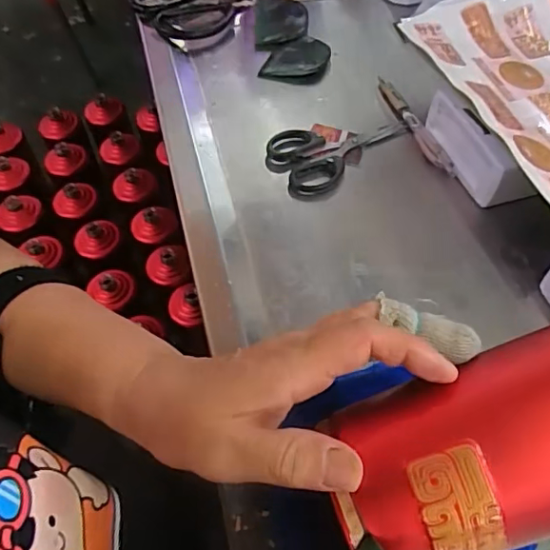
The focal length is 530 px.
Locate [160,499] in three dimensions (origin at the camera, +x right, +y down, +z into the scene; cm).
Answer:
(-7.5, 14.8, 35.5)

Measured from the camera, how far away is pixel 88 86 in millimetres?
1499

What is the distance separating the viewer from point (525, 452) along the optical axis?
21.6cm

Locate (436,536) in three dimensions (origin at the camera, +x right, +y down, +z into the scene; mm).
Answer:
(64, 103, 204)

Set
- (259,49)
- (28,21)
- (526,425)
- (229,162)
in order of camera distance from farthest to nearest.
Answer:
(28,21) → (259,49) → (229,162) → (526,425)

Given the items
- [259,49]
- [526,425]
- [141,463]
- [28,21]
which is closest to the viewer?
[526,425]

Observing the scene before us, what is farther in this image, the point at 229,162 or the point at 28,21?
the point at 28,21

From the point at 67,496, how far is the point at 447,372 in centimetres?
19.1

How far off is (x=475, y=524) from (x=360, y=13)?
0.561m

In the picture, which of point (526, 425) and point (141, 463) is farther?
point (141, 463)

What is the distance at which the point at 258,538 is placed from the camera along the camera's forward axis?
0.916 feet

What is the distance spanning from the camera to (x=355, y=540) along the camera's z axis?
8.18 inches

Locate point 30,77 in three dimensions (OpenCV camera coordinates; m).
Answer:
(-0.696, -0.566, 1.575)

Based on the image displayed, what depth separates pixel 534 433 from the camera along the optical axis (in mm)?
217

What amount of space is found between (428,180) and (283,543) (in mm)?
319

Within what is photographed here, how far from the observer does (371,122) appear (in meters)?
0.489

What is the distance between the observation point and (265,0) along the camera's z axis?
0.588 meters

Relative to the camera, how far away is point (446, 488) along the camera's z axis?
203 millimetres

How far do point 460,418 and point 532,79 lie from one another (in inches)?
14.29

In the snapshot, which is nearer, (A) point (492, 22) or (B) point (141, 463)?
(B) point (141, 463)

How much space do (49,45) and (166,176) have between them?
83.2 centimetres

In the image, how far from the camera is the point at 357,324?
0.230m

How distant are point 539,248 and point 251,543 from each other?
307 millimetres
